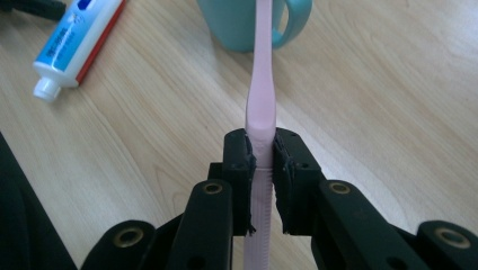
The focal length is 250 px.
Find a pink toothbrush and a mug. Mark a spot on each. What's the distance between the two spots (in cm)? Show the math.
Pink toothbrush: pixel (262, 73), depth ≈ 10.3 cm
Mug: pixel (248, 23), depth ≈ 19.3 cm
Gap across the image ≈ 6.3 cm
Depth gap = 19.3 - 10.3 = 9.0 cm
Distance = sqrt(gap across the image^2 + depth gap^2) = sqrt(6.3^2 + 9.0^2) = 11.0 cm
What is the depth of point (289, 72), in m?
0.229
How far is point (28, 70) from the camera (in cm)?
25.8
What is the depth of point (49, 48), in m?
0.220
